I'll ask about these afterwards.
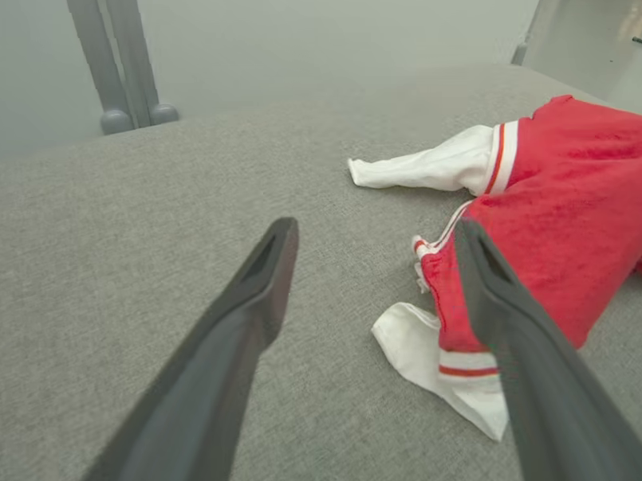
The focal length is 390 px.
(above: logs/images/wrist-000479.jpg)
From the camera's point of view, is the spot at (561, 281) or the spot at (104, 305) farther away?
spot at (104, 305)
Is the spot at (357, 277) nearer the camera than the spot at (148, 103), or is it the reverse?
spot at (357, 277)
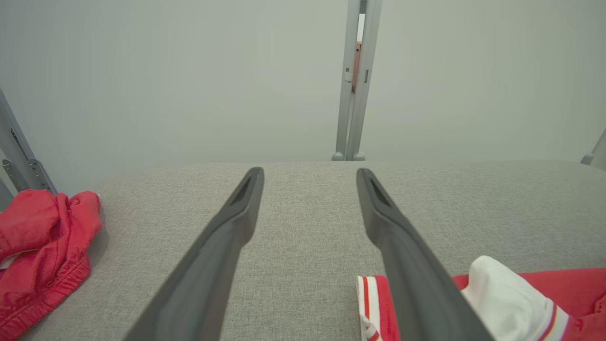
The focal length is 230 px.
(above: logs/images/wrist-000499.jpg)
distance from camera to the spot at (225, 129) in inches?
27.6
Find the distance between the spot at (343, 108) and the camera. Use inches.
27.2
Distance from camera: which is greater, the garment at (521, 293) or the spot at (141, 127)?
spot at (141, 127)
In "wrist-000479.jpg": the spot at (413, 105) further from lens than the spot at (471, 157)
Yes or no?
yes
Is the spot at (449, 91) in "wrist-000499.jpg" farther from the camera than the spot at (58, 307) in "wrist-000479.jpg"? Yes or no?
yes
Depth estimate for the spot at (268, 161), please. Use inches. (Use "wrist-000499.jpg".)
29.9
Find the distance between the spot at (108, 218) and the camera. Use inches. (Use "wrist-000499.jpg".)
11.6
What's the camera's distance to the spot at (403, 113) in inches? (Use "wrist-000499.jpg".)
27.5
